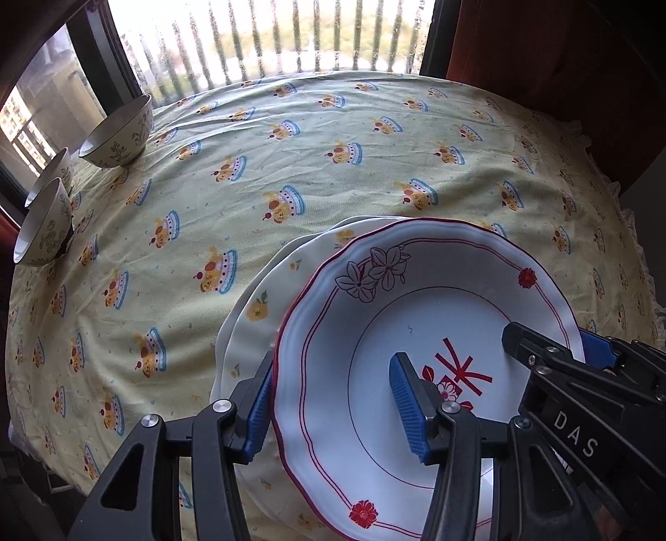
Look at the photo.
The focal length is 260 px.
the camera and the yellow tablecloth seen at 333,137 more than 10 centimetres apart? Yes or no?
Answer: Yes
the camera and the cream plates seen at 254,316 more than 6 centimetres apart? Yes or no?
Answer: Yes
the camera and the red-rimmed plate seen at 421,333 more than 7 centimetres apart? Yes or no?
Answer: Yes
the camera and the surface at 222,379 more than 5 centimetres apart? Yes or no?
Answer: Yes
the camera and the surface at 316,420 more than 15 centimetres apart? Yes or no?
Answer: No
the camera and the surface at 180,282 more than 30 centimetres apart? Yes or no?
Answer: No
